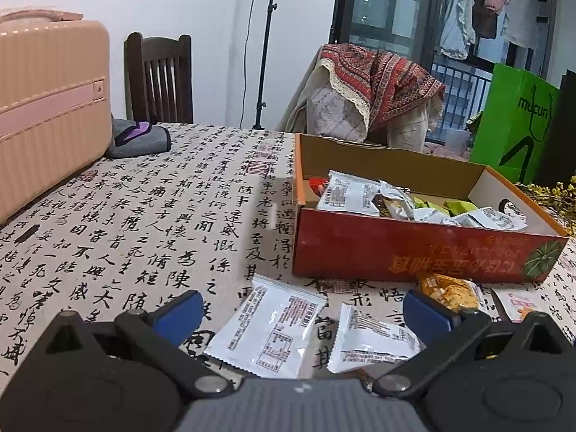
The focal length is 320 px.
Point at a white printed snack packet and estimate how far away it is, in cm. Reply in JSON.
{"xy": [265, 338], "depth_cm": 20.7}
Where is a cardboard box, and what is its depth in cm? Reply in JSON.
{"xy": [335, 245], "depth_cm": 26.3}
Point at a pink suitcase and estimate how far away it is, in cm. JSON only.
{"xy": [69, 113], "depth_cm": 33.5}
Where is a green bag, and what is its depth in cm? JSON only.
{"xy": [519, 111], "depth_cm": 51.6}
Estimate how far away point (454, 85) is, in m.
3.304
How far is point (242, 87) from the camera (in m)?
1.683
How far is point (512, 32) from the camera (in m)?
2.138
